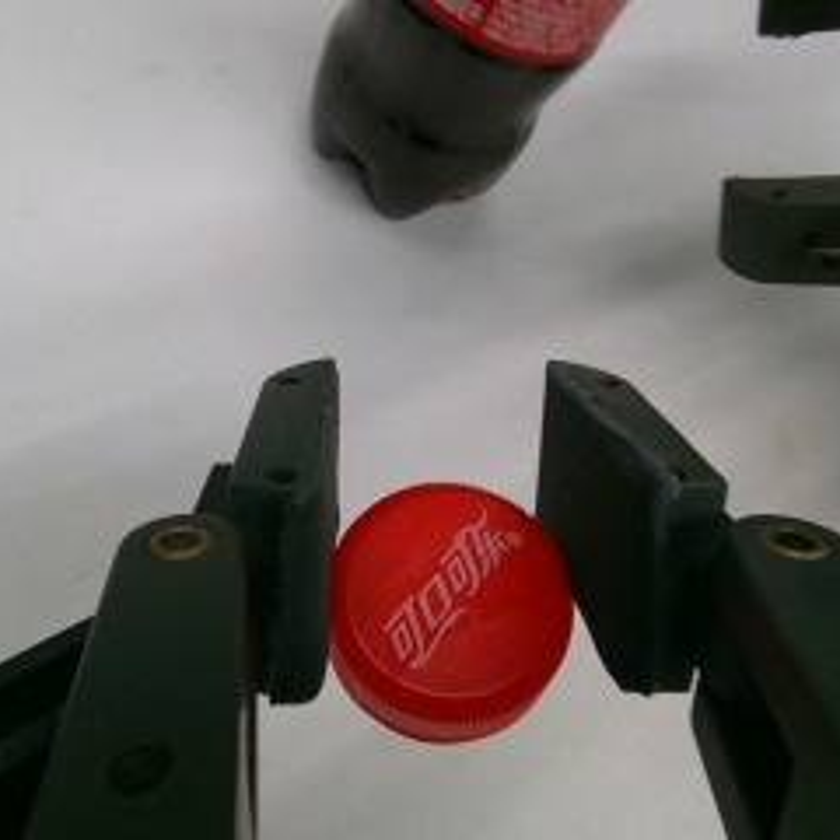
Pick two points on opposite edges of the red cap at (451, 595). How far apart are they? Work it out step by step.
Actual size ≈ 3.0 cm
Opposite edges: (451, 484), (451, 740)
Size in pixels = 740 - 484 = 256 px
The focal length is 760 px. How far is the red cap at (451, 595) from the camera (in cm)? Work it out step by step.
Distance = focal length * actual size / size in pixels = 760 * 3.0 / 256 = 8.9 cm
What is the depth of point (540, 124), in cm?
25.9
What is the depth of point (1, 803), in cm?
6.4
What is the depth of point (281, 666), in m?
0.083
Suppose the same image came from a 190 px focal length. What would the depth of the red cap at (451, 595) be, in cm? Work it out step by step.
Distance = focal length * actual size / size in pixels = 190 * 3.0 / 256 = 2.2 cm
